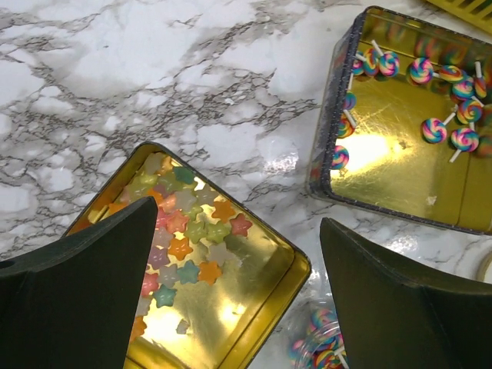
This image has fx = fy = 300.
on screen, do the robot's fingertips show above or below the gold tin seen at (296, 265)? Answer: above
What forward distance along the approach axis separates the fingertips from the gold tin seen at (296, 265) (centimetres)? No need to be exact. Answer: 4 centimetres
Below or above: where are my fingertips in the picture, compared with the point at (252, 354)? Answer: above
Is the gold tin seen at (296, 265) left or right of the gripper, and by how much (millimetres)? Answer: 52 millimetres right
